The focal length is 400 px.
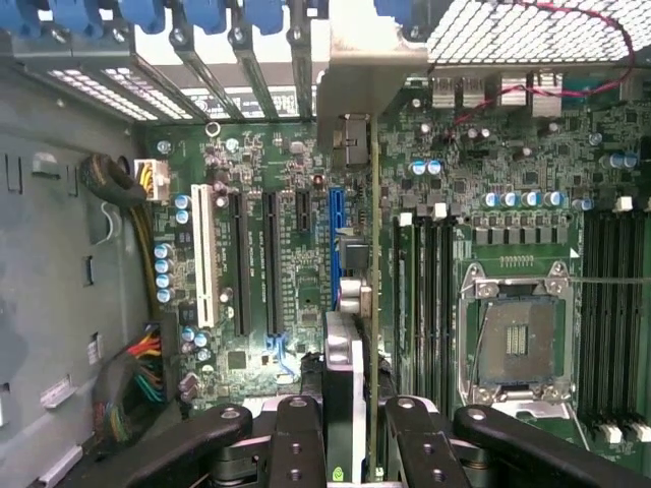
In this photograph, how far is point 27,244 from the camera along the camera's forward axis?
0.500 ft

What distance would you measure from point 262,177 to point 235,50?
111 millimetres

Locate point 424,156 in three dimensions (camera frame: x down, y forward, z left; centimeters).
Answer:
(-5.8, 24.9, -6.2)

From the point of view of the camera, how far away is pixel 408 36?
0.138 metres

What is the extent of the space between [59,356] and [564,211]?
288 mm

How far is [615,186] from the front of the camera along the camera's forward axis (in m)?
0.253

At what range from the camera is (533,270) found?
256mm

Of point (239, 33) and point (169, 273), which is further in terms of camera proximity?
point (169, 273)

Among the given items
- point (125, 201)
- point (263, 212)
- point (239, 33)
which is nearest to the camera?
point (239, 33)

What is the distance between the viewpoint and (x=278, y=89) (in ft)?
0.616

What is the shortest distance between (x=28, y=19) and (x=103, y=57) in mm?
22

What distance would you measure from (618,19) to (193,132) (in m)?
0.217

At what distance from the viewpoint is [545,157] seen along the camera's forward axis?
0.251 m

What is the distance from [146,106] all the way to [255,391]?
0.590 ft

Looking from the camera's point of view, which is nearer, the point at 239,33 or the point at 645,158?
the point at 239,33

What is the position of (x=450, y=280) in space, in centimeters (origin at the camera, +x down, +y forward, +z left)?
(2.0, 25.1, -7.9)

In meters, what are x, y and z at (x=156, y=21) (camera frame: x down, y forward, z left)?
(-0.074, 0.129, 0.055)

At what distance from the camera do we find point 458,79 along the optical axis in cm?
23.0

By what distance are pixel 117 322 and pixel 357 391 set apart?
0.157 meters

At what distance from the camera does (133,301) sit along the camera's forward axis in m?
0.235

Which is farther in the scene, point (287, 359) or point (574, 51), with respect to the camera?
point (287, 359)

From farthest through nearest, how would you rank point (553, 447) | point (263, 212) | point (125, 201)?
point (263, 212) > point (125, 201) > point (553, 447)

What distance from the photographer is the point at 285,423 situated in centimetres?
9.5
